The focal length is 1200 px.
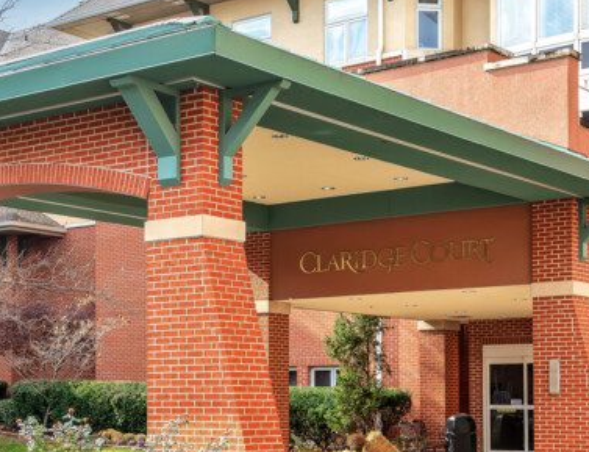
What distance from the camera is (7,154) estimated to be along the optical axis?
13417 mm

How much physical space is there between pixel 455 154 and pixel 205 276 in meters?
4.73

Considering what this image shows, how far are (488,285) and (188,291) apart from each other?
824cm

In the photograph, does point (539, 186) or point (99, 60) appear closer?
point (99, 60)

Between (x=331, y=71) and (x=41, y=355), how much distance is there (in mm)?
22018

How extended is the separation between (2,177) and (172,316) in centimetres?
297

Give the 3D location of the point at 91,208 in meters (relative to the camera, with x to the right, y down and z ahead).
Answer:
(-3.19, -0.27, 18.75)

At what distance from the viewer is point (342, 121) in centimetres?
1330

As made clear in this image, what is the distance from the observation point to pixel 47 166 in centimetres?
1296

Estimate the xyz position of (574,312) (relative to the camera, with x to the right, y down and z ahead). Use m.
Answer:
(4.19, 1.30, 18.33)

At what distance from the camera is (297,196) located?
19735mm

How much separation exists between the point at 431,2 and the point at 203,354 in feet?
67.8

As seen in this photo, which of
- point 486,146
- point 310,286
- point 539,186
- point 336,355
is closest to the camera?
point 486,146

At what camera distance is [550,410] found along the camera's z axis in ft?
61.2

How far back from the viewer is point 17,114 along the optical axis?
12.9m

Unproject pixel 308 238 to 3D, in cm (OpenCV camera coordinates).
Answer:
(24, 22, 2077)

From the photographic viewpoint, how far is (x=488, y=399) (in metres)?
29.0

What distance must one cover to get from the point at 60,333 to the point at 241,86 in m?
20.8

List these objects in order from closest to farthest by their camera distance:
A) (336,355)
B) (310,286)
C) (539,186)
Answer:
1. (539,186)
2. (310,286)
3. (336,355)

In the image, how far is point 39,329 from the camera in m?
32.6

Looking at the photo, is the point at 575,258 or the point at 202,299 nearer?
the point at 202,299

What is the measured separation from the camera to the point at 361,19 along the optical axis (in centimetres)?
3120
